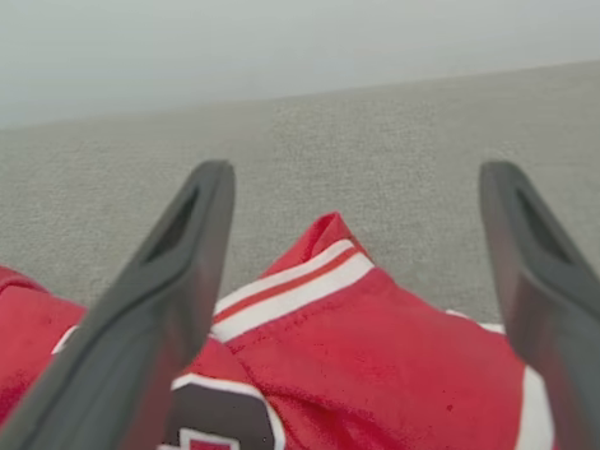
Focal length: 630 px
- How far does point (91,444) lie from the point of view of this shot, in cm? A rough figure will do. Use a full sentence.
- The estimated depth of point (91,444) from the camera is 7 cm.
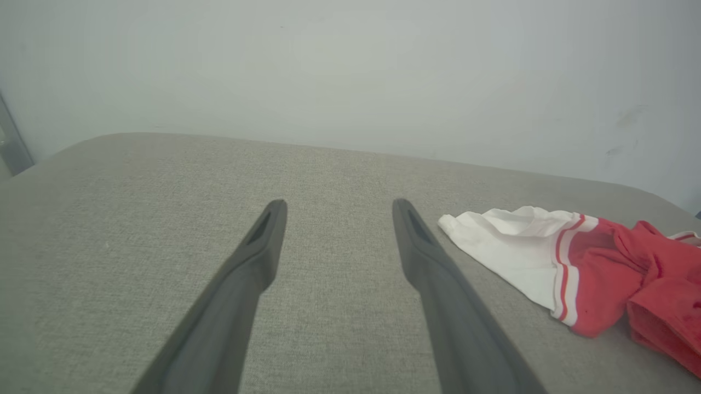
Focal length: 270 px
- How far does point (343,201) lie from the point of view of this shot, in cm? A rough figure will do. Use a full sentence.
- The estimated depth of point (343,201) from the camera is 31 cm.
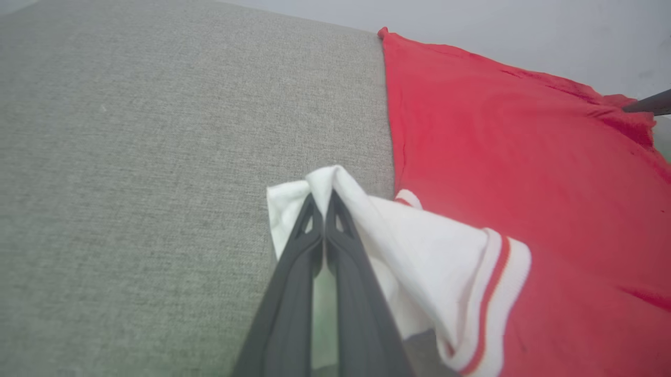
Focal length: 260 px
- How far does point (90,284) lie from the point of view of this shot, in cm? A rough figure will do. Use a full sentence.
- The estimated depth of point (90,284) from the camera is 10 cm.
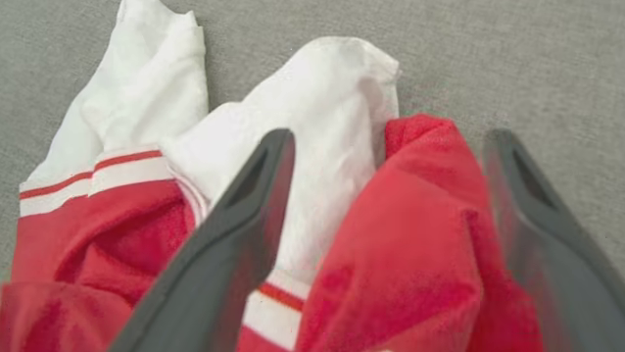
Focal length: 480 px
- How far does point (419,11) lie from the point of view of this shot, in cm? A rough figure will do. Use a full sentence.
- The estimated depth of point (419,11) from the camera is 25 cm.
